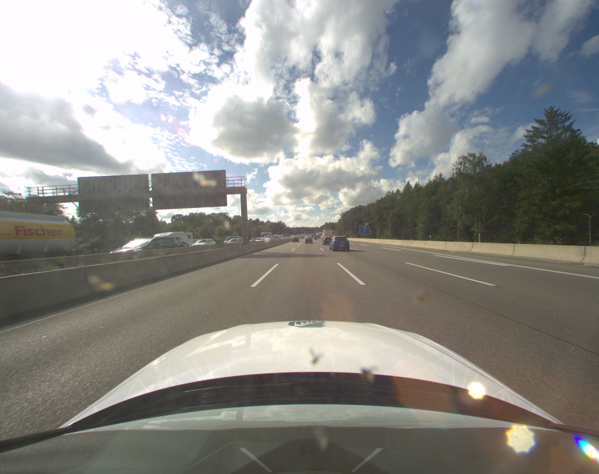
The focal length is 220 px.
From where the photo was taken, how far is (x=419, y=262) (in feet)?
41.3

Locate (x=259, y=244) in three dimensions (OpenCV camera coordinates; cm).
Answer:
(-572, 110, 2931)

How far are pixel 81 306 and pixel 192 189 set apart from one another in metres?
22.1

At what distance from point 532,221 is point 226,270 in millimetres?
51884

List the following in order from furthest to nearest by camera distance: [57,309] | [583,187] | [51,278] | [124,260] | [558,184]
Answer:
1. [558,184]
2. [583,187]
3. [124,260]
4. [51,278]
5. [57,309]

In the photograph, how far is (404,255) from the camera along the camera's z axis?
1708 cm

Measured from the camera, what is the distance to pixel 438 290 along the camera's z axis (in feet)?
19.8

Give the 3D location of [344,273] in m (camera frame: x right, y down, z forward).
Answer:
(1.69, 1.53, 9.31)

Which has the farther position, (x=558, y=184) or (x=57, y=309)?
(x=558, y=184)

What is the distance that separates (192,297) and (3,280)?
11.6 feet

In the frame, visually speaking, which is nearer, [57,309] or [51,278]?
[57,309]

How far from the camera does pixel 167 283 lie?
26.0 ft

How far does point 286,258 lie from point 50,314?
1217 centimetres

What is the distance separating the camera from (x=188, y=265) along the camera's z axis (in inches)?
453

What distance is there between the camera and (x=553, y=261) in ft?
36.9

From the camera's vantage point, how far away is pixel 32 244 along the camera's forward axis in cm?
1357

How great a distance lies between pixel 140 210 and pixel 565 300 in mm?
33570

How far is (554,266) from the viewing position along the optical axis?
9783mm

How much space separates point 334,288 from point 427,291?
8.26 ft

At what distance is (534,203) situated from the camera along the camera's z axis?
38389 millimetres

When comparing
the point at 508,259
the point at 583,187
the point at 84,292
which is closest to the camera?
the point at 84,292

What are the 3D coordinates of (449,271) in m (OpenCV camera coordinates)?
(6.09, 1.46, 9.35)

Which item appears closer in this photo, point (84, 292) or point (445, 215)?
point (84, 292)
